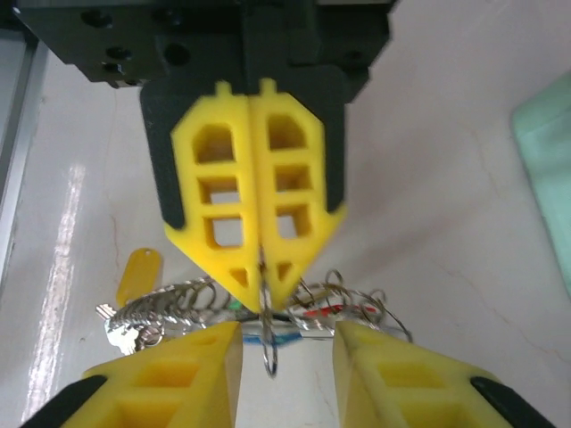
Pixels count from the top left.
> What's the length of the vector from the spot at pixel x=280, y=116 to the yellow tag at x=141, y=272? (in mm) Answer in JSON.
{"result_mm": 202}
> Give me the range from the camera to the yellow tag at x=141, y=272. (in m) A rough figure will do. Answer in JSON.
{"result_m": 0.25}
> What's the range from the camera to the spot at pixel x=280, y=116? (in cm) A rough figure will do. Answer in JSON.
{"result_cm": 9}
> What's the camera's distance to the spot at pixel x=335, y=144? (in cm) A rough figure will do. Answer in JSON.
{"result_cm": 10}
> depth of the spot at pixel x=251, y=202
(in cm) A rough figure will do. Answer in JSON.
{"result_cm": 10}
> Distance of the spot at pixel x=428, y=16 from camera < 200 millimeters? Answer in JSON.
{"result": false}
